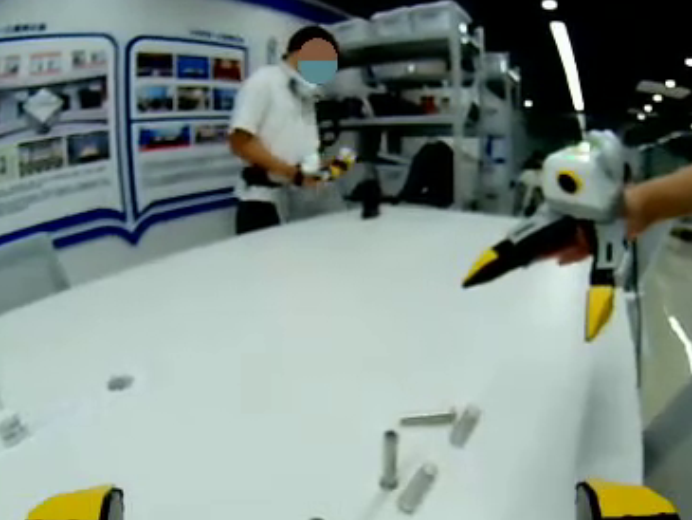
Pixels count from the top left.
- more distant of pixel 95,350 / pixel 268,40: pixel 268,40
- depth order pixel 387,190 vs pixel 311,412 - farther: pixel 387,190
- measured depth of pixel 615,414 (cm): 36
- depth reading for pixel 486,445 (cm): 34
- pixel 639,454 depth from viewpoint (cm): 29
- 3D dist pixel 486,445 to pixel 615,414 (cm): 17
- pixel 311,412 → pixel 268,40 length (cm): 302
